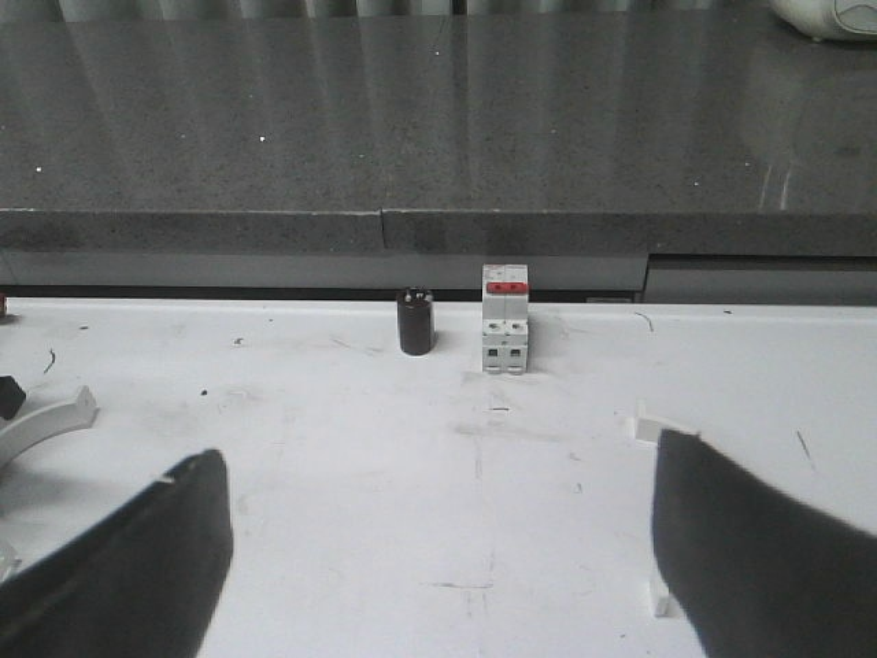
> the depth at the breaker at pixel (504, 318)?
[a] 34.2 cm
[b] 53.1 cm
b
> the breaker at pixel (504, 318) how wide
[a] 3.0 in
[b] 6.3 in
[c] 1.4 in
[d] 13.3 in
c
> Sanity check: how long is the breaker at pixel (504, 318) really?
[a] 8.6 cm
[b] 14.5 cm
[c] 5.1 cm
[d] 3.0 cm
a
